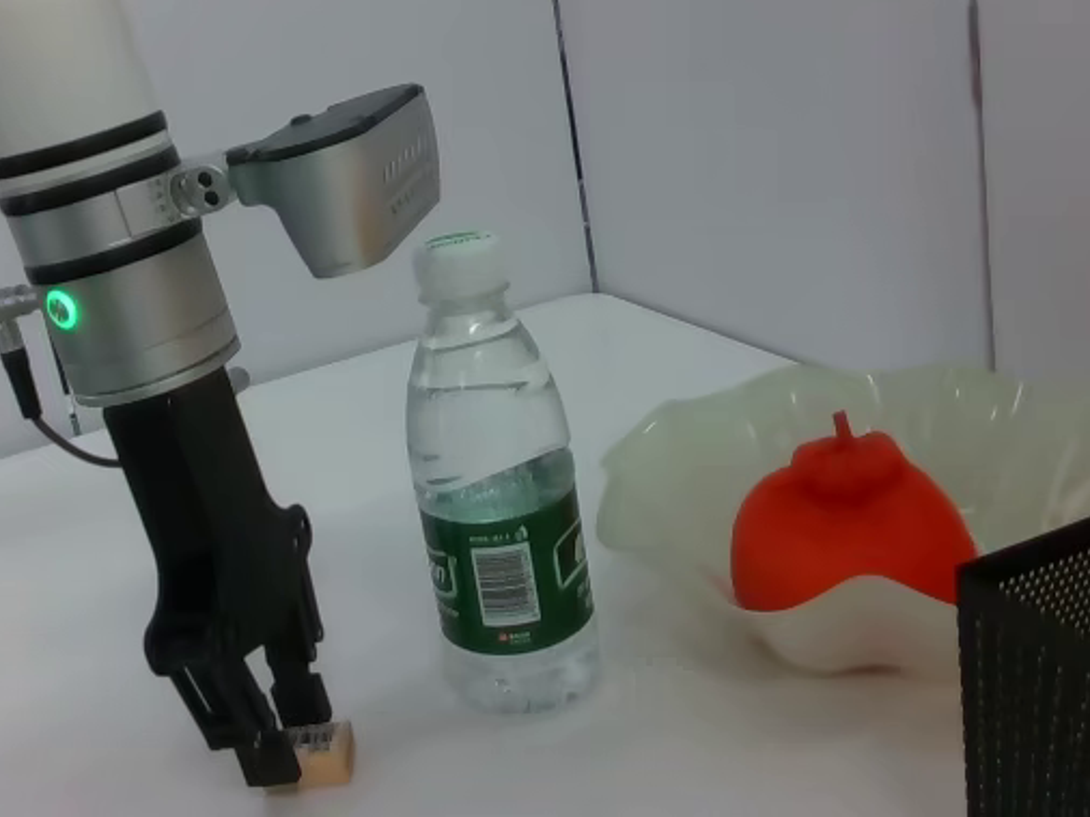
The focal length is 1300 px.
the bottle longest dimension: 18 cm
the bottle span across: 6 cm
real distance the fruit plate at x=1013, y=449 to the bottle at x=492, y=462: 25 cm
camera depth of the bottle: 46 cm
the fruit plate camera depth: 57 cm
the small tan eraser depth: 46 cm
